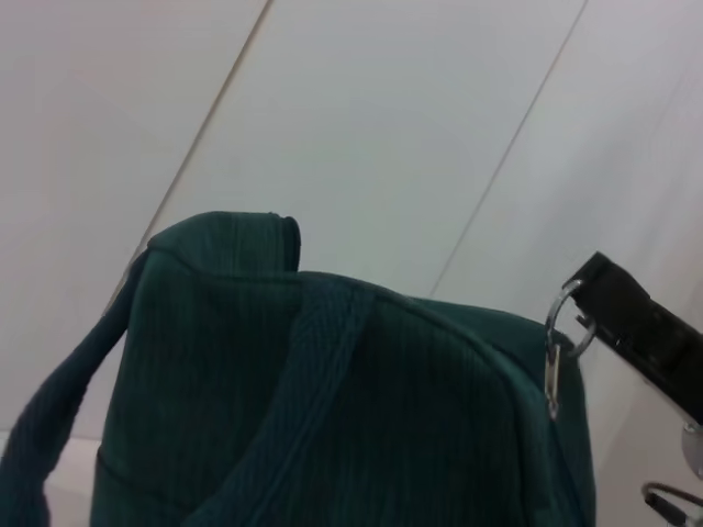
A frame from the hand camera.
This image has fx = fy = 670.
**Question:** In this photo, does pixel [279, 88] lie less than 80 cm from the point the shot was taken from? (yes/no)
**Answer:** yes

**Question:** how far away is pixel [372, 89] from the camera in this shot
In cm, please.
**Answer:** Pixel [372, 89] sits about 54.2 cm away.

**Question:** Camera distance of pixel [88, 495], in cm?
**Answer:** Roughly 41.3 cm from the viewpoint.

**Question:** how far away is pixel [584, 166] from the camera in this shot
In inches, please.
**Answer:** Around 33.7 in.

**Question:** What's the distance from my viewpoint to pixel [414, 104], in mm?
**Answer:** Estimated at 584 mm.

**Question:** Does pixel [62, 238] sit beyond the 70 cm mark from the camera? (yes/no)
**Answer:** no

